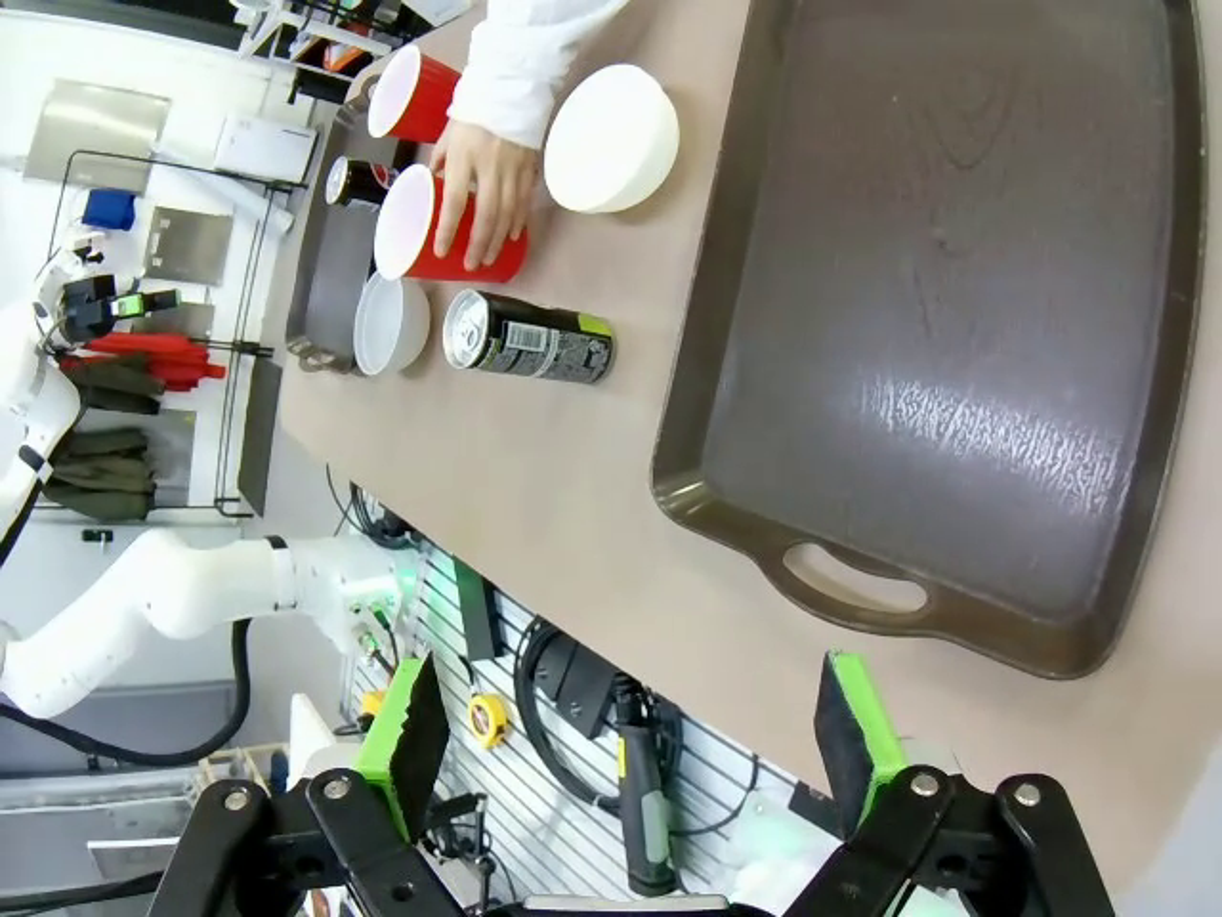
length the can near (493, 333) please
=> Approximately 122 mm.
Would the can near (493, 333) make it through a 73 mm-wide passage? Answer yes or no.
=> Yes
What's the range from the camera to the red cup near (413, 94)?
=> The camera is 550 mm from the red cup near (413, 94).
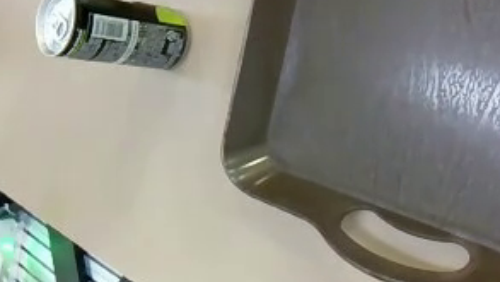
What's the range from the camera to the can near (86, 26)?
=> The camera is 426 mm from the can near (86, 26).
